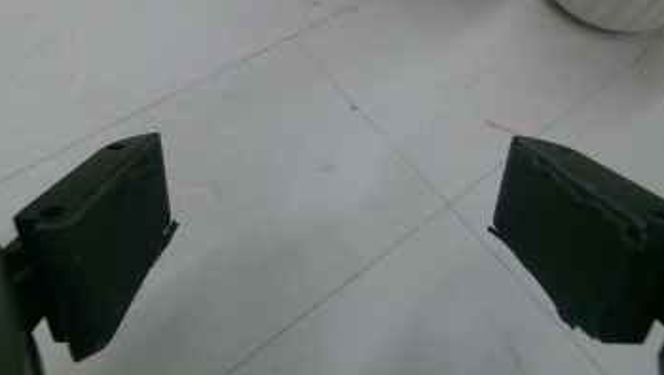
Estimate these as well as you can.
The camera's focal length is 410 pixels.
- farther item, pixel (340, 125) vs pixel (139, 252): Pixel (340, 125).
- distance camera to pixel (122, 69): 15.3 cm.
- pixel (147, 338) distance from lens: 11.2 cm.
- lens-to-pixel (109, 93) distance: 14.7 cm.
- measured depth of pixel (427, 232): 13.8 cm.
- pixel (158, 267) z distance from camera: 12.1 cm.
